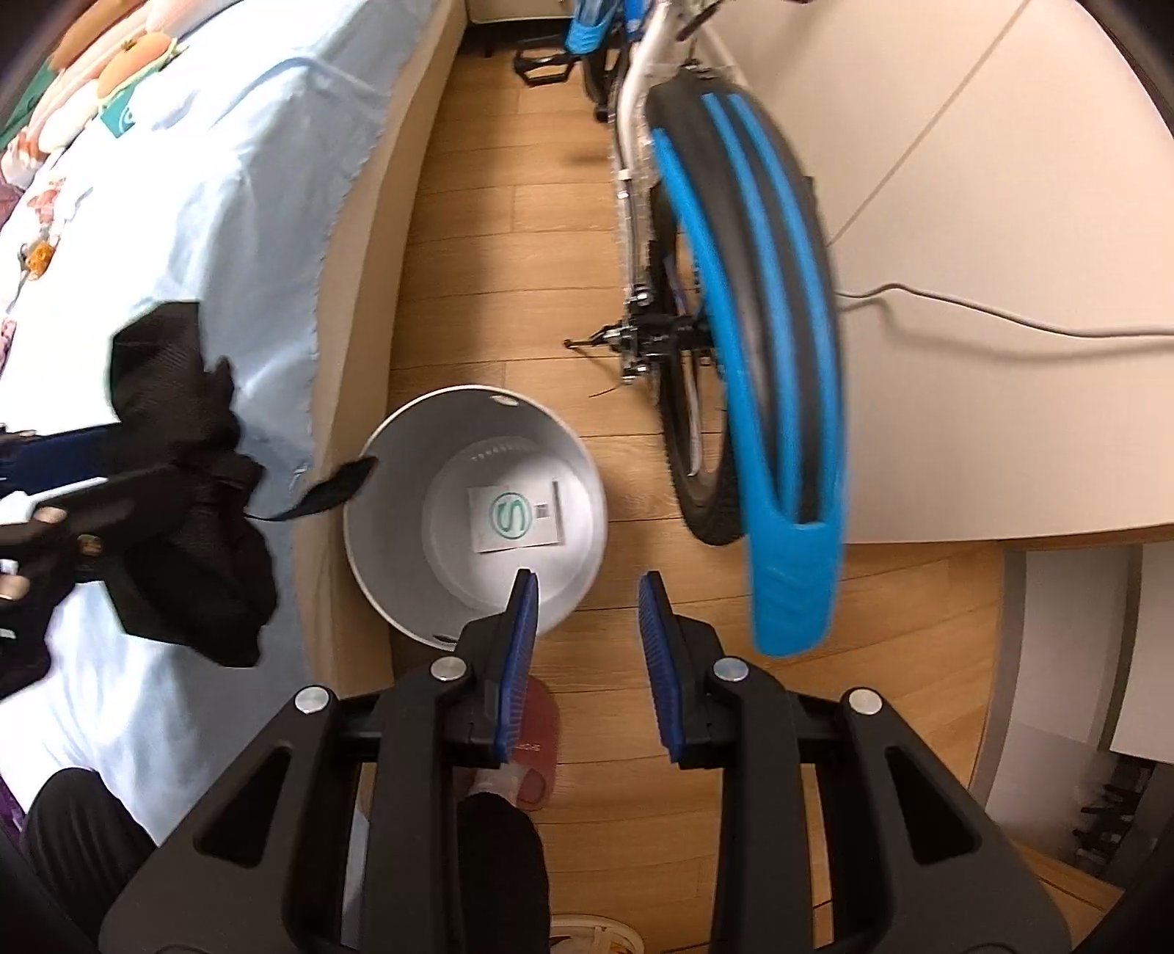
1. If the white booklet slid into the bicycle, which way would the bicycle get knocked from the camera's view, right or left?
right
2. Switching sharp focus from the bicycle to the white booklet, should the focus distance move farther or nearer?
farther
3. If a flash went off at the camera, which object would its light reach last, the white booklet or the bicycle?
the white booklet
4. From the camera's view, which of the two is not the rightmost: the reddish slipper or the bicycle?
the reddish slipper
